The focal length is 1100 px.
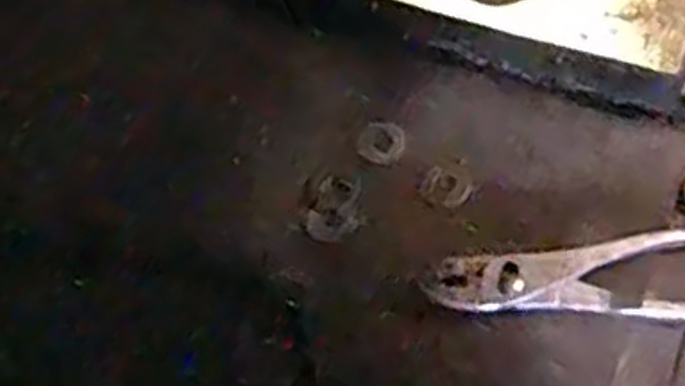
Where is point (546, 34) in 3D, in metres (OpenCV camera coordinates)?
(0.199, -0.155, 1.052)

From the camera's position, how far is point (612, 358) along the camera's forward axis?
0.53 metres

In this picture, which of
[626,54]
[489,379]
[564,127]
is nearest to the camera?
[489,379]

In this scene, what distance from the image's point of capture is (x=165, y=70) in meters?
0.61

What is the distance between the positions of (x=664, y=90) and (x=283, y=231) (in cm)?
21.8

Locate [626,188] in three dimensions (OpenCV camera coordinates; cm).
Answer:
(14.9, -0.2, 56.5)

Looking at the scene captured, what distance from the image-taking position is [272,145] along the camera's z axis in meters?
0.59

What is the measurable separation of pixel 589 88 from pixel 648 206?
0.249ft

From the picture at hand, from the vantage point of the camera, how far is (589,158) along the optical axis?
578 millimetres

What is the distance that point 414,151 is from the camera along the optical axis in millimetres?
589

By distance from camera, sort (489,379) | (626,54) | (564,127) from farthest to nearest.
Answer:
1. (626,54)
2. (564,127)
3. (489,379)

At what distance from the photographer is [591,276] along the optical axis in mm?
533

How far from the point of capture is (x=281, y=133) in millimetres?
594

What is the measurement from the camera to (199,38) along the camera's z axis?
61.2cm

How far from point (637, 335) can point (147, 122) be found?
27.6cm

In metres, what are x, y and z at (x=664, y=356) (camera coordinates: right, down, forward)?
(0.156, 0.080, 0.523)

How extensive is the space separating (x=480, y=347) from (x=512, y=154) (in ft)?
0.36

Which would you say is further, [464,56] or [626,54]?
[626,54]

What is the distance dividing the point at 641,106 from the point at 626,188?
0.05 metres

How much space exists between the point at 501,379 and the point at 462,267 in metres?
0.06

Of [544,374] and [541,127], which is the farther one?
[541,127]

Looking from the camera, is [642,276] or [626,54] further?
[626,54]

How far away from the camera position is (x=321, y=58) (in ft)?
2.00
